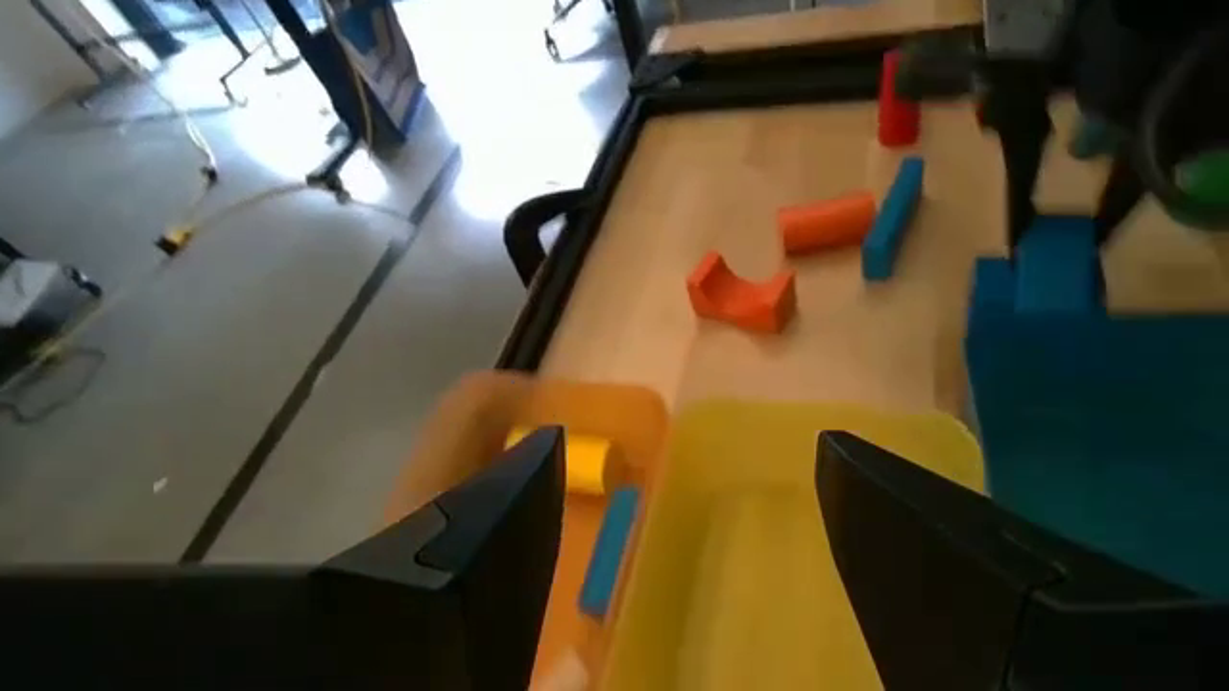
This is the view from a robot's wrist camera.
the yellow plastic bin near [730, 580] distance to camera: 30 cm.
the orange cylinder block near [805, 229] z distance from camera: 41 cm.
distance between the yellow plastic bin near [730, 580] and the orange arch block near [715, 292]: 18 cm.
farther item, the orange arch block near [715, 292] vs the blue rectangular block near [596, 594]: The orange arch block.
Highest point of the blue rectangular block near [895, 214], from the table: 3 cm.
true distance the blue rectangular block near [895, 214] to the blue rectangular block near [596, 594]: 29 cm.
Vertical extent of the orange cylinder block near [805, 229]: 3 cm.
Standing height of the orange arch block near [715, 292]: 3 cm.
